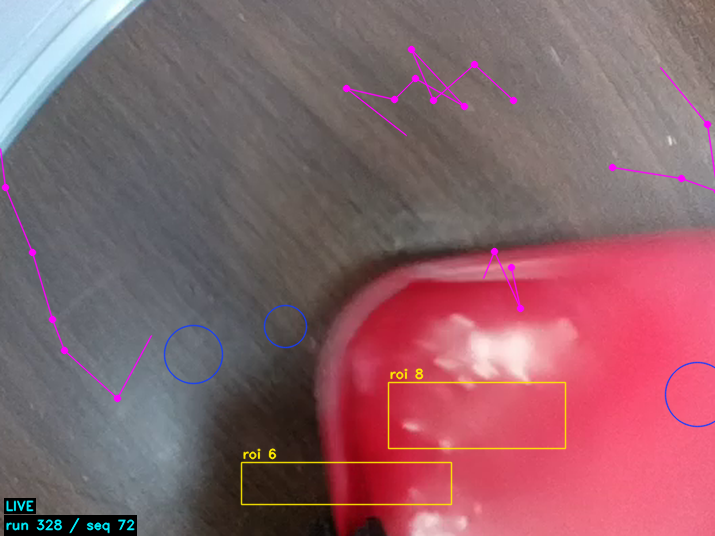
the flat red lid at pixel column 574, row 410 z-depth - 94 mm.
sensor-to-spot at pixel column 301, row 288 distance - 90 mm.
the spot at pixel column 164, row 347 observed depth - 87 mm.
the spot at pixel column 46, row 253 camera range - 83 mm.
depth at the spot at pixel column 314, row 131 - 90 mm.
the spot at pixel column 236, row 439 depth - 89 mm.
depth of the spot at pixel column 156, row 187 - 86 mm.
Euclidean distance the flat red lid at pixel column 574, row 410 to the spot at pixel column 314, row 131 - 84 mm.
